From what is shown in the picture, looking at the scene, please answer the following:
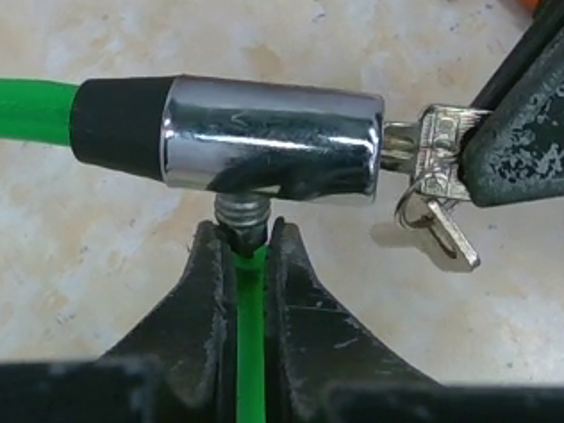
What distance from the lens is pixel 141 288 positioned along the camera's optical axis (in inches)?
10.93

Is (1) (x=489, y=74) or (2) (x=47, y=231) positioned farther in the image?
(1) (x=489, y=74)

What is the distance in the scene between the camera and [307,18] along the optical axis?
314mm

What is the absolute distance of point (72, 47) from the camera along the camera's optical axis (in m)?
0.308

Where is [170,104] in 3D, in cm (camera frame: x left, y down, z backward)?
(2.0, -1.9, -12.4)

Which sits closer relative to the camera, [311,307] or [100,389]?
[100,389]

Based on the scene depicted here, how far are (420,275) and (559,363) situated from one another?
0.060 metres

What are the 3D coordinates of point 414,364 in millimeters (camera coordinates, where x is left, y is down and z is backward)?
(-50, 58, -271)

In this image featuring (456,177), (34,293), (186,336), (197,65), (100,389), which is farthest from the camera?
(197,65)

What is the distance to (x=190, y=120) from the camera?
0.122 meters

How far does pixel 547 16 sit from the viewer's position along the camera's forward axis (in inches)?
4.95

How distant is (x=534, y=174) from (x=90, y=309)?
196mm

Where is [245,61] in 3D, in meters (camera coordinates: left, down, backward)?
(0.017, -0.067, -0.307)

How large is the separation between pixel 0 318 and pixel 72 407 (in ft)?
0.860

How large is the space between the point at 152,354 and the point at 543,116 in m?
0.079

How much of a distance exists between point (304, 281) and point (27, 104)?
2.57 inches

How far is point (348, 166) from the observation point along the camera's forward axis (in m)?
0.120

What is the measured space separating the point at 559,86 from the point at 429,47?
0.656 ft

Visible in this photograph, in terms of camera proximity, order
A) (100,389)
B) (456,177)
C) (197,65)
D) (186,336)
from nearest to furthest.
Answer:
(100,389) → (186,336) → (456,177) → (197,65)

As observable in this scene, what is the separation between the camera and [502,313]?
0.911ft

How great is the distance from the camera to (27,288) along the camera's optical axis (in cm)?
27.7

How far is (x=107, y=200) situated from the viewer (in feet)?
0.944

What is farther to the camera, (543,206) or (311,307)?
(543,206)
